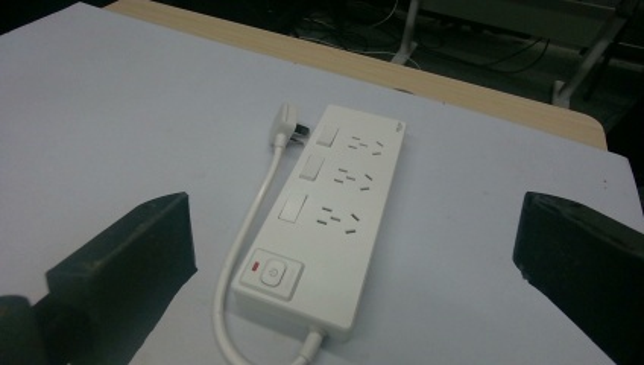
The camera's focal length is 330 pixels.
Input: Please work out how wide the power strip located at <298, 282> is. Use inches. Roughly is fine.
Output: About 3in.
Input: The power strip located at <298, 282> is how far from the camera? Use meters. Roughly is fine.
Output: About 0.23m.
